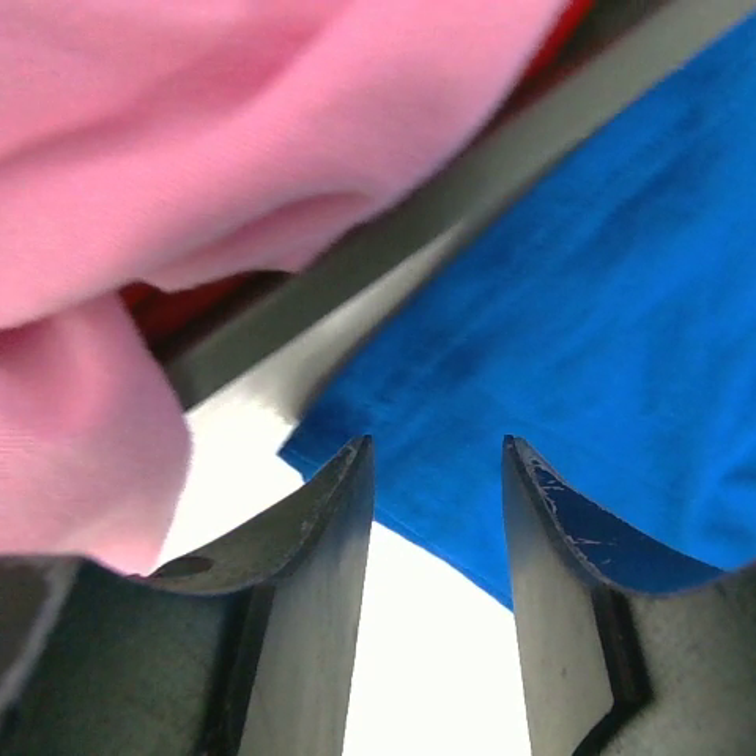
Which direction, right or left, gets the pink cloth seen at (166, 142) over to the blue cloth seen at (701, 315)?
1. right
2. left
1
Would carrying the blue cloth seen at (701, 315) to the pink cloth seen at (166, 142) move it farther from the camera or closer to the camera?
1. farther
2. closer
2
